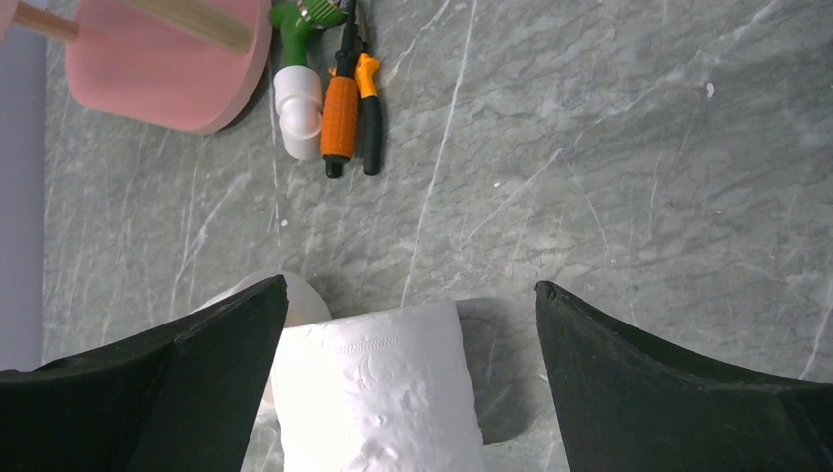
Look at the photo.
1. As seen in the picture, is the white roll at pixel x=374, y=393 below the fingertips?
yes
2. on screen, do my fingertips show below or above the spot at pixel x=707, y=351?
above
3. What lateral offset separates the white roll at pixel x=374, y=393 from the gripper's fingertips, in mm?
18 mm to the left
